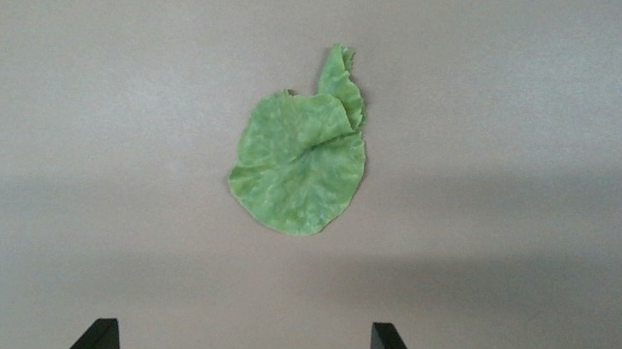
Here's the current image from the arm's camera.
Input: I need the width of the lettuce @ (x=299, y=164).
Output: 0.100 m
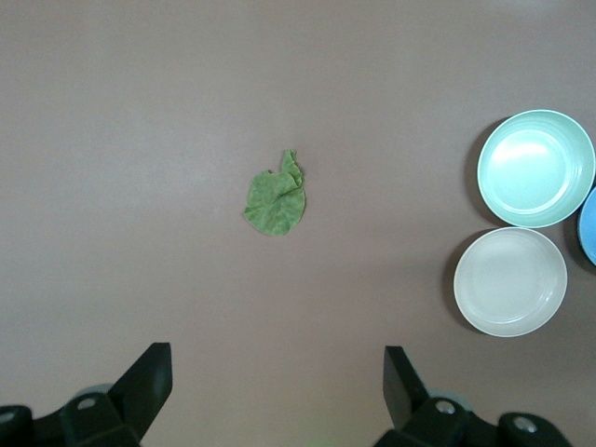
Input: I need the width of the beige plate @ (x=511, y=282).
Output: 0.195 m
